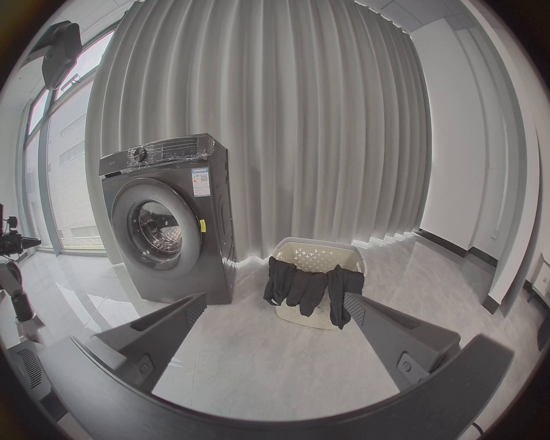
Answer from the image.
Estimate the camera's range to the spot at (x=336, y=283). In inches, please. A rough figure will do. -> 18 inches or so.
How far is the spot at (x=243, y=336) from where the picture was taken? In inches, please. A rough figure will do. -> That's 22 inches.
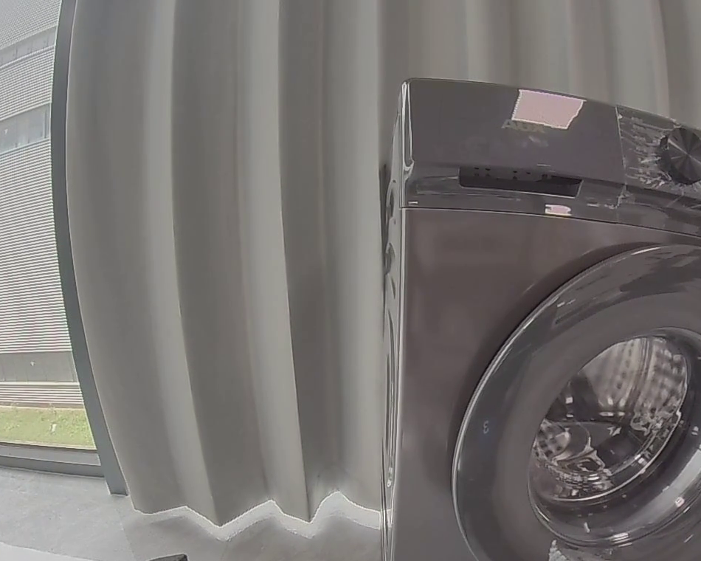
Estimate the camera's range to the spot at (x=399, y=491). In inches, please. A rough figure will do. -> 15 inches or so.
How far is the spot at (x=92, y=139) from where the picture was taken? In inches, please. A rough figure will do. -> That's 29 inches.
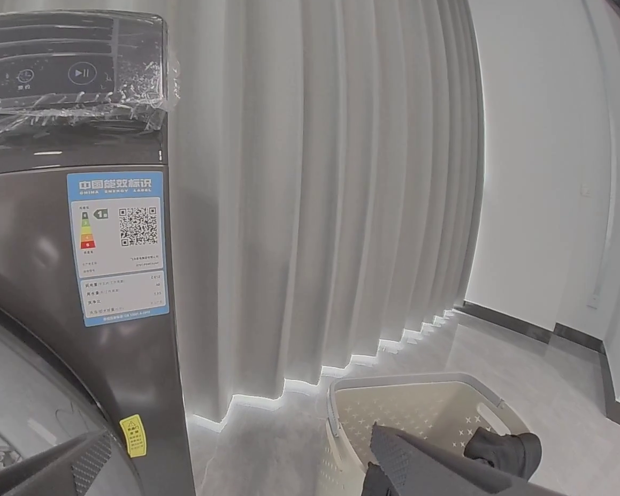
Estimate the camera's range to the spot at (x=318, y=382). In inches, please. A rough figure will do. -> 40 inches or so.
How far is the spot at (x=302, y=189) from where the picture was taken? In inches, please. A rough figure will do. -> That's 36 inches.
